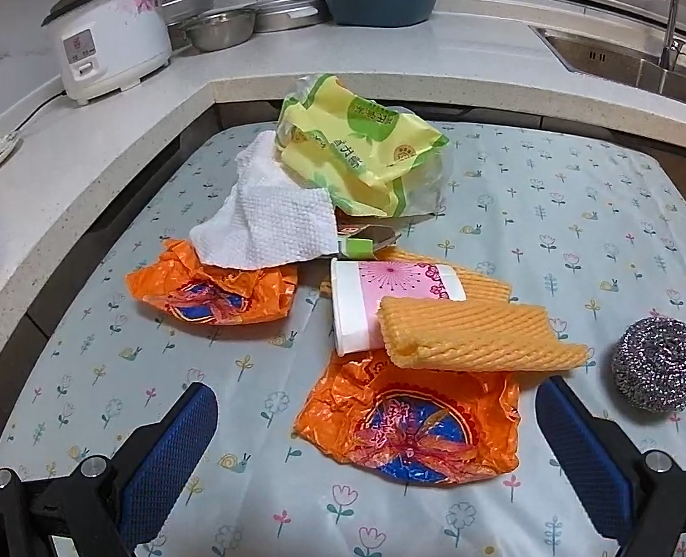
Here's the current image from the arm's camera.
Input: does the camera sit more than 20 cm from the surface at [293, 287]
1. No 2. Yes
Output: 2
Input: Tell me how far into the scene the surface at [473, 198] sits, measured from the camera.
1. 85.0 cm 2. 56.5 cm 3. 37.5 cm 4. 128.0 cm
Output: 3
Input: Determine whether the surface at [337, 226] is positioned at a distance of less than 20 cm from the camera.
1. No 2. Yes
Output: 1
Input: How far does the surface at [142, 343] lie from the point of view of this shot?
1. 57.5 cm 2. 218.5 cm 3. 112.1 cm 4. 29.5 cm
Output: 4
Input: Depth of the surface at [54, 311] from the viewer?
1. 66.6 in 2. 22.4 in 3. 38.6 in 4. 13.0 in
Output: 4
